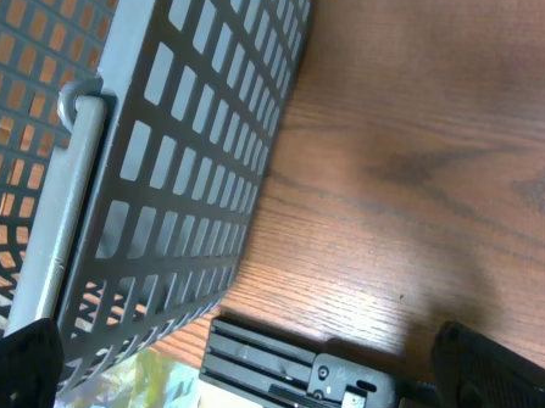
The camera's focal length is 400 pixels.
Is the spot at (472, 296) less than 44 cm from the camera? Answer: yep
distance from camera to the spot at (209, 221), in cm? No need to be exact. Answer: 26 cm
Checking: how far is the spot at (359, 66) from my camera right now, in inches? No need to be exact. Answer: 15 in
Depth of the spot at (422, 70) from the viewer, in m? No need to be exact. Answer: 0.37 m
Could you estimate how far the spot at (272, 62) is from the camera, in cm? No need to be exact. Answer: 30 cm
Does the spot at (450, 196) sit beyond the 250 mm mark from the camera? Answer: yep
